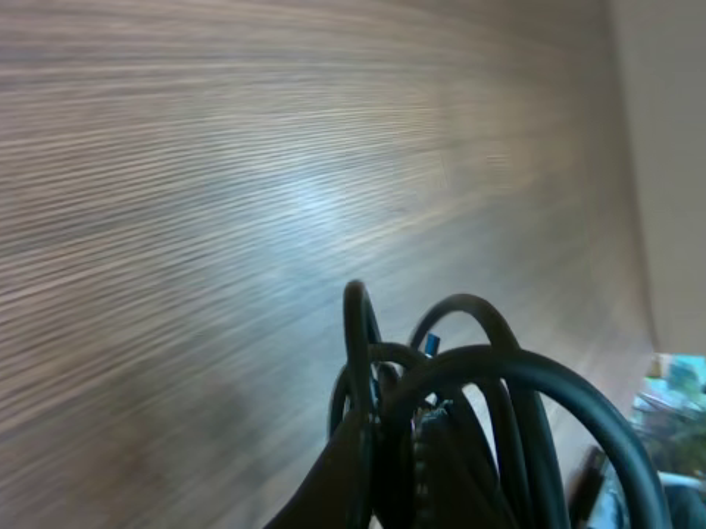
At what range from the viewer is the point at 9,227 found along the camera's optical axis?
0.540ft

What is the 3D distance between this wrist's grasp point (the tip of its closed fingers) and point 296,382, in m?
0.154

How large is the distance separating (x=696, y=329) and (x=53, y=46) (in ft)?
3.108

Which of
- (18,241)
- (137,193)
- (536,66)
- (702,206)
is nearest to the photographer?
(18,241)

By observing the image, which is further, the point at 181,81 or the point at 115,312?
the point at 181,81

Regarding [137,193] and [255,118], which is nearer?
[137,193]

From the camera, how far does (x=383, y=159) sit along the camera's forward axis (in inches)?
11.82

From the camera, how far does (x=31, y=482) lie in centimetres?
16.4

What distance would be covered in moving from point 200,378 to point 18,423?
6.3cm

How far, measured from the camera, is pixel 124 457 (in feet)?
0.606

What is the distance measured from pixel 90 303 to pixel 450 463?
156 mm

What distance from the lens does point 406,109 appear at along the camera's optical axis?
1.053 feet

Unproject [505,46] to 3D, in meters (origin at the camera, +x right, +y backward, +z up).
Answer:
(0.143, -0.435, 0.205)

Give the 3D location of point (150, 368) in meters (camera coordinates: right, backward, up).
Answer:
(-0.079, -0.193, -0.041)

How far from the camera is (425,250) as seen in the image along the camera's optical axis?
32.7 centimetres

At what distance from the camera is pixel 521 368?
0.080m

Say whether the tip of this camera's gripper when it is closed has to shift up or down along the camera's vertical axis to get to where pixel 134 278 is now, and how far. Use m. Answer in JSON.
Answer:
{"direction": "up", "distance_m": 0.029}

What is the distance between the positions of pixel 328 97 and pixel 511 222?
225 millimetres

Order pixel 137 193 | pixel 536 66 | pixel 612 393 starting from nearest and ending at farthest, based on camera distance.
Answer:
pixel 137 193
pixel 536 66
pixel 612 393

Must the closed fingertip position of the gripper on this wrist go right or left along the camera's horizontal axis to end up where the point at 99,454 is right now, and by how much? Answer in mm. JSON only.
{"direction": "left", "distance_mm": 98}

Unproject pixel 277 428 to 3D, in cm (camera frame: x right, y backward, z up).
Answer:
(-3.6, -23.3, -7.9)

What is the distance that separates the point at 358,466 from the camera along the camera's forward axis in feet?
0.228

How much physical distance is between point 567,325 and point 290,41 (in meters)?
0.412

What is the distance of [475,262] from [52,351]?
0.288 m

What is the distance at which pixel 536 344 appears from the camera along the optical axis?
0.447 m

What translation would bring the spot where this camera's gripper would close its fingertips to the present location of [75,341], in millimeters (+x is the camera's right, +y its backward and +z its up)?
(-104, -81, 7)

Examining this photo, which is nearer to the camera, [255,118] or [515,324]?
[255,118]
